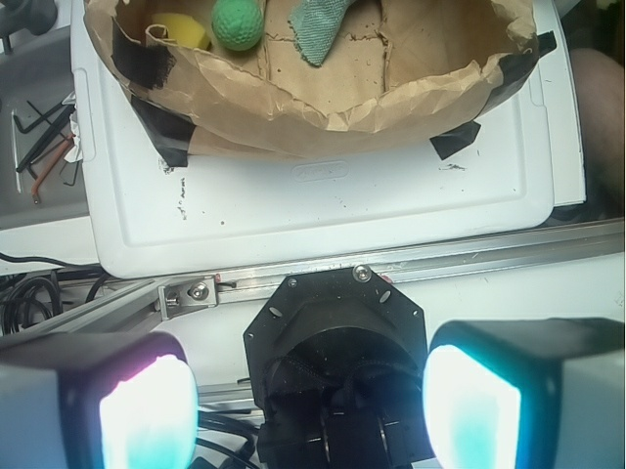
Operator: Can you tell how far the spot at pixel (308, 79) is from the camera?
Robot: Roughly 0.253 meters.
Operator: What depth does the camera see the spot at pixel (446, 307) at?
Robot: Roughly 0.263 meters.
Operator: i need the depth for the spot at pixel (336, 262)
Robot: Roughly 0.264 meters.
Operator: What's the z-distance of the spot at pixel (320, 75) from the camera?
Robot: Roughly 0.253 meters.
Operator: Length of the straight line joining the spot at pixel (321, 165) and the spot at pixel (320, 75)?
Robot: Roughly 0.071 meters.
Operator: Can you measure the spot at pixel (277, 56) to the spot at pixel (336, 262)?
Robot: Roughly 0.173 meters.
